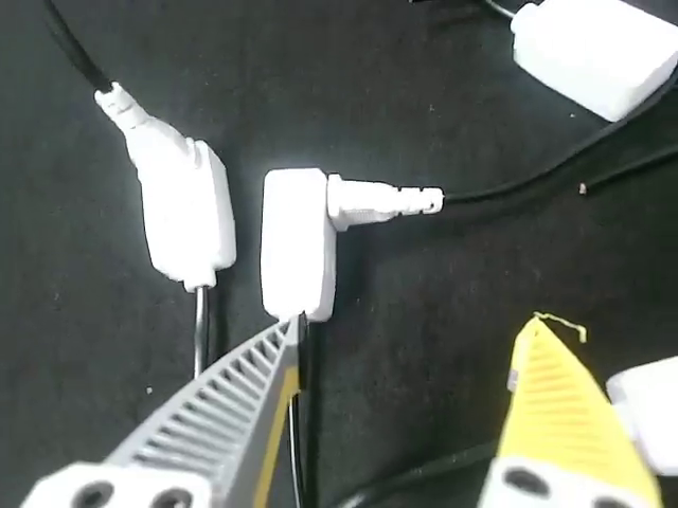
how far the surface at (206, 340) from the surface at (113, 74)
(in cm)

14.4 cm

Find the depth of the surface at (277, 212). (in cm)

15.5 cm

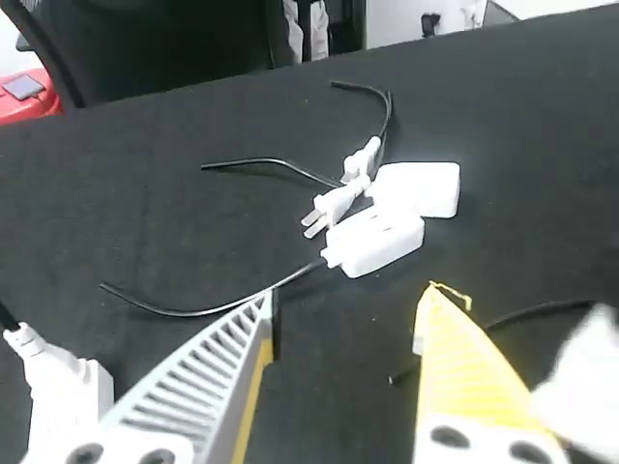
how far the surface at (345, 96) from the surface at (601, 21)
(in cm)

25.8 cm

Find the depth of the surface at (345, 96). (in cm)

37.5 cm

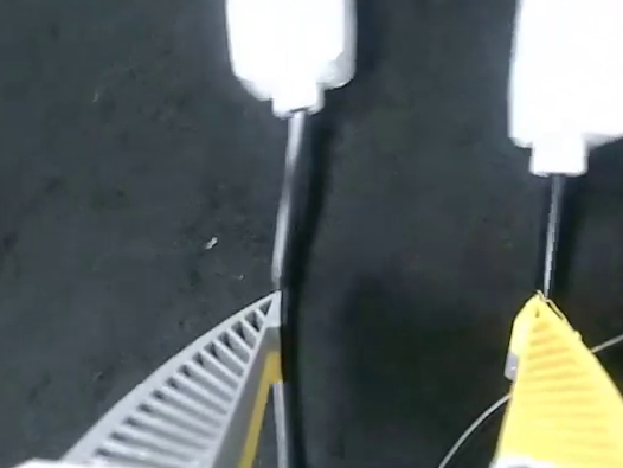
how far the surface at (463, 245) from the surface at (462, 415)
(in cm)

3.9 cm

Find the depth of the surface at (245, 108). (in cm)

15.2 cm

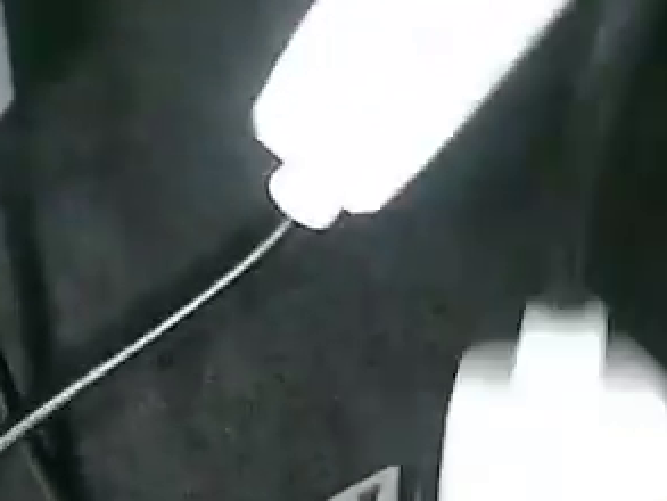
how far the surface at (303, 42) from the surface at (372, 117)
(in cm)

1.1 cm

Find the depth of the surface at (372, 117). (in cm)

12.1 cm

